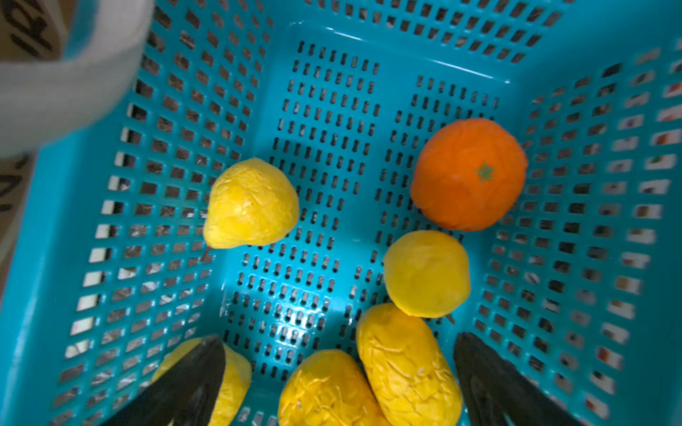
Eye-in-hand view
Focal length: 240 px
Is the yellow lemon at column 427, row 280 right of the gripper or left of it? Use a full sentence.
In the photo, the yellow lemon at column 427, row 280 is found to the right of the gripper.
Along the approach vector, what's the offset from the TCP to the yellow lemon at column 427, row 280? Use a full sentence.
The approach depth from the fingertips to the yellow lemon at column 427, row 280 is about 1.7 inches.
